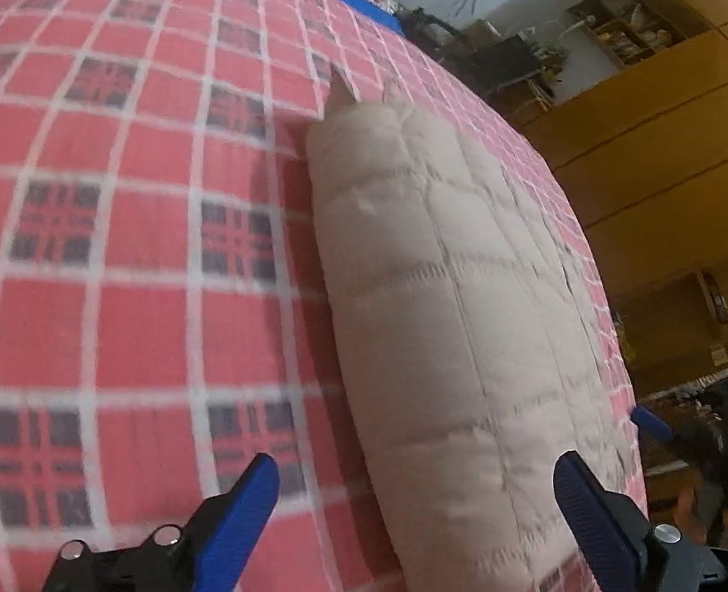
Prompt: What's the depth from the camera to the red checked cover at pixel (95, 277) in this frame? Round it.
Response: 0.12 metres.

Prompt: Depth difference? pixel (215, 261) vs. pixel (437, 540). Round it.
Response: 0.03 metres.

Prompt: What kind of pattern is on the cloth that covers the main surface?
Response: A checked (plaid) pattern

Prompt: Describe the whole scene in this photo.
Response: A beige quilted item lies on a red cloth with white lines and dark checks. Gripper fingers in black and blue show at the lower edge. Brownish-yellow furniture and some clutter are visible in the background at the upper right.

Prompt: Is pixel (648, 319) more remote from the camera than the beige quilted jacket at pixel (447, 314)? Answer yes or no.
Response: Yes.

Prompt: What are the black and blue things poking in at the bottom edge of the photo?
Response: Gripper fingers

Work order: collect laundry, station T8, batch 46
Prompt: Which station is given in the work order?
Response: T8

